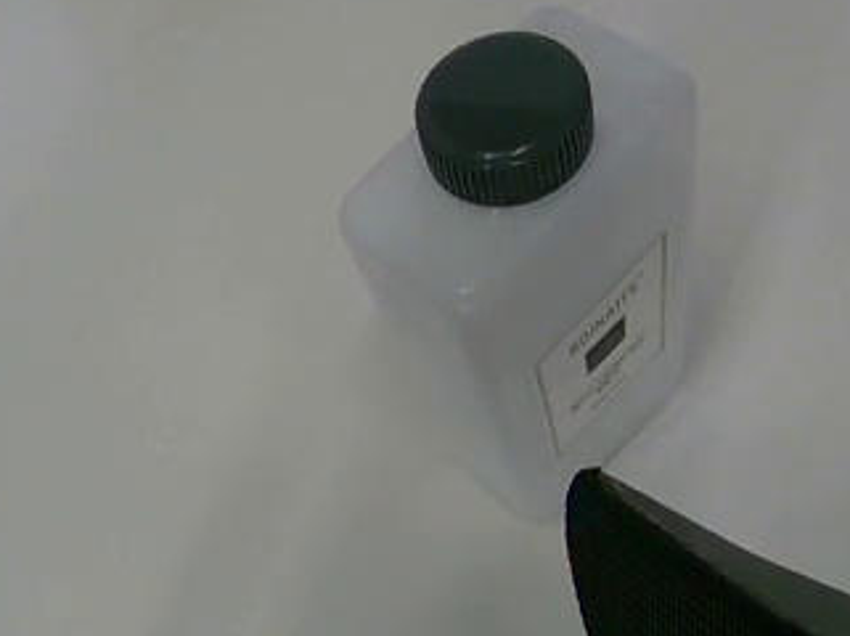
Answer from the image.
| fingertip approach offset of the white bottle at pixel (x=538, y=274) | 2.9 in. |
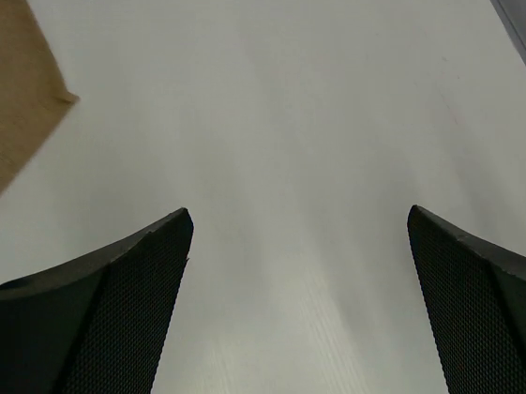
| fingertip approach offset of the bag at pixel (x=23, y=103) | 6.4 in. |
